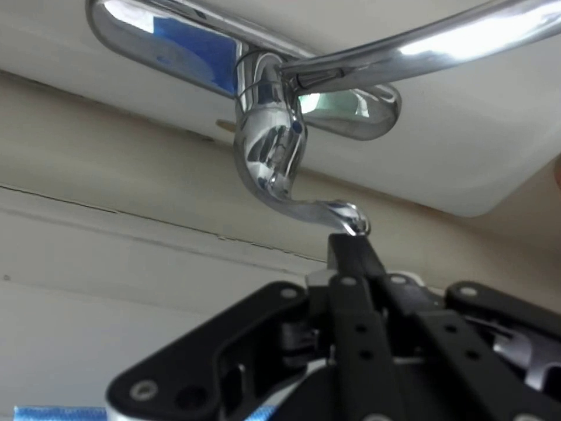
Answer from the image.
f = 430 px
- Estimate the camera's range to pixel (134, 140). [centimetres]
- 35.6 centimetres
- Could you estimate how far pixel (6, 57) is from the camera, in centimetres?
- 31.2 centimetres
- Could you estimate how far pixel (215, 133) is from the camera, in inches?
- 15.1 inches
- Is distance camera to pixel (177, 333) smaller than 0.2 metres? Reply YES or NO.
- NO
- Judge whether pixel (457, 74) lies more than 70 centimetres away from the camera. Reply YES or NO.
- NO
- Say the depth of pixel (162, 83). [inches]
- 13.4 inches
